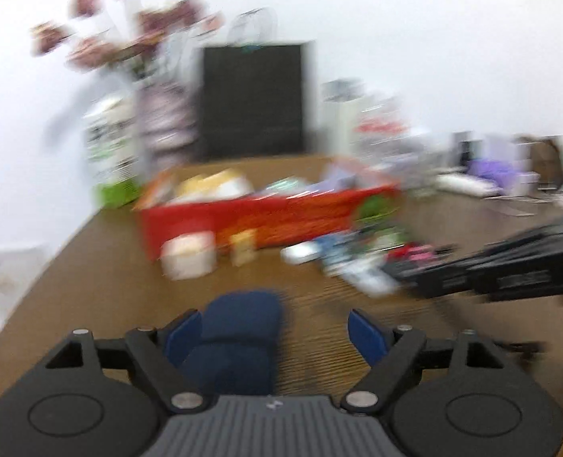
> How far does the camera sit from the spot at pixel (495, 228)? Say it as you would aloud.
four hundred thirty millimetres
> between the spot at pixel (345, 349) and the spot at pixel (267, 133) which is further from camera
the spot at pixel (267, 133)
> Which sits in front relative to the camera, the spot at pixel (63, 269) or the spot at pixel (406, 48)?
the spot at pixel (63, 269)
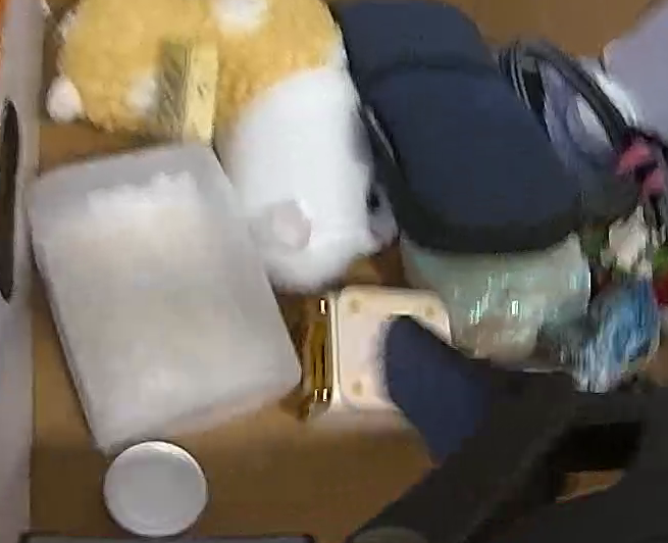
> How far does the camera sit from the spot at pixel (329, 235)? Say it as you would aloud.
two hundred forty-seven millimetres
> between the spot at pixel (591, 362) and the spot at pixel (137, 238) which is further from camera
the spot at pixel (591, 362)
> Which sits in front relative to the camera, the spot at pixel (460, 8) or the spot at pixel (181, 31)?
the spot at pixel (181, 31)
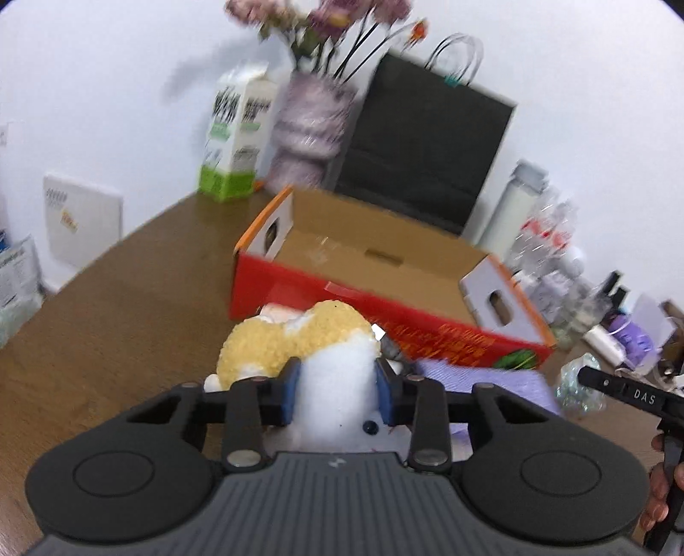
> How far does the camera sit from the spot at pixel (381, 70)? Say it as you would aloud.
four hundred fifty-one millimetres
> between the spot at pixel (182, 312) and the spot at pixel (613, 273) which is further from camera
the spot at pixel (613, 273)
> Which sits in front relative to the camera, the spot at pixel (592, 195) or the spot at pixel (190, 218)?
the spot at pixel (190, 218)
